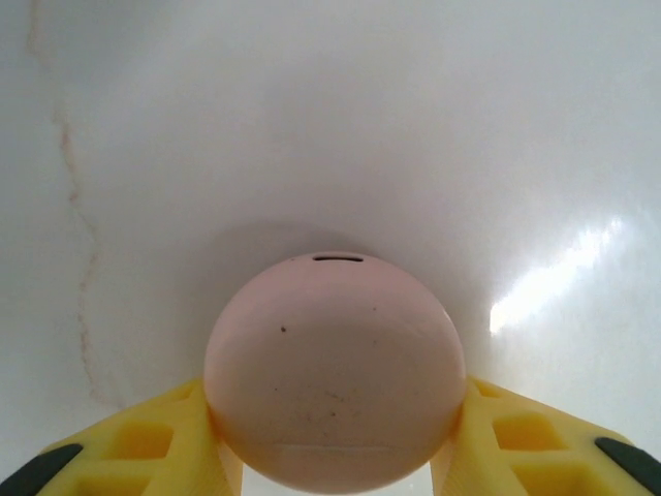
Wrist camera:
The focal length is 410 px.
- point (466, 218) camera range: 3.2 in
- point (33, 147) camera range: 3.1 in
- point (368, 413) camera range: 2.7 in
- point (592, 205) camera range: 3.2 in
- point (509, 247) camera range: 3.3 in
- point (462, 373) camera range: 2.8 in
